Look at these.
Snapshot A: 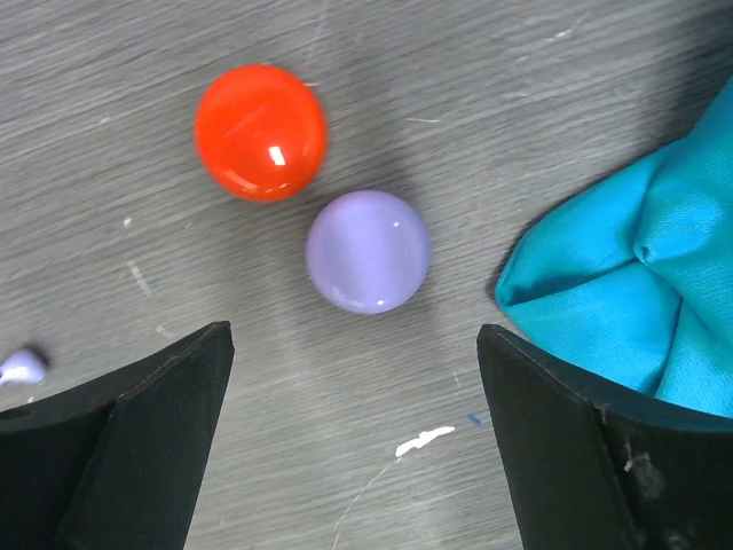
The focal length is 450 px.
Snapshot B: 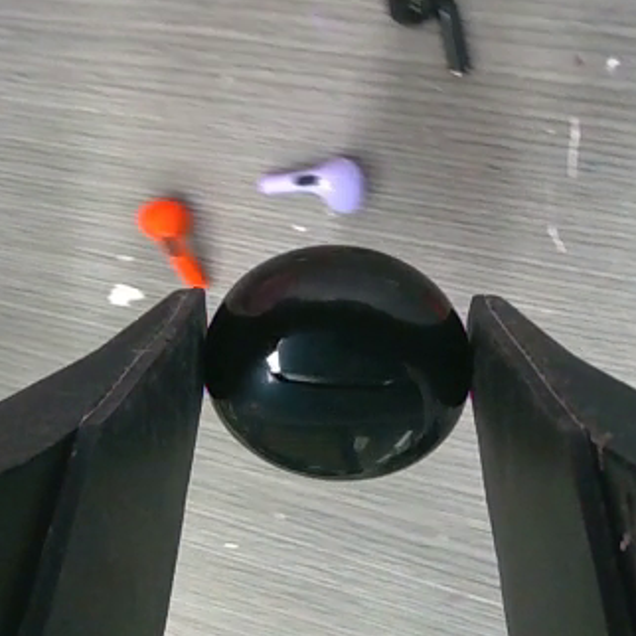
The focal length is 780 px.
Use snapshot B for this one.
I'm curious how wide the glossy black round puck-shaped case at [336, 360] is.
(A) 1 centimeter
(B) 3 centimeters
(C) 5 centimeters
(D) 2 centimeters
(C)

